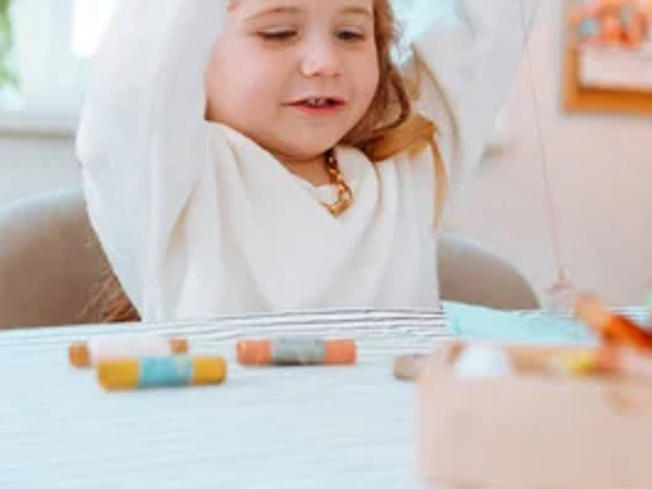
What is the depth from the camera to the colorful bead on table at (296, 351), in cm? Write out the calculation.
Edge pixels: (235, 352), (357, 350)
Physical span across the line of sight ≈ 6.2 cm
Apparent span = √((357 - 235)² + (352 - 350)²) = 122 px
Focal length ≈ 1290 px
Distance = focal length × physical span / apparent span = 1290 × 6.2 / 122 = 65.6 cm
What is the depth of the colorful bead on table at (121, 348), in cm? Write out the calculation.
Edge pixels: (67, 356), (190, 345)
Physical span across the line of sight ≈ 6.1 cm
Apparent span = √((190 - 67)² + (356 - 345)²) = 123 px
Distance = focal length × physical span / apparent span = 1290 × 6.1 / 123 = 64.0 cm
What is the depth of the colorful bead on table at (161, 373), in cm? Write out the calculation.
Edge pixels: (96, 375), (227, 368)
Physical span across the line of sight ≈ 6.1 cm
Apparent span = √((227 - 96)² + (375 - 368)²) = 131 px
Distance = focal length × physical span / apparent span = 1290 × 6.1 / 131 = 60.1 cm
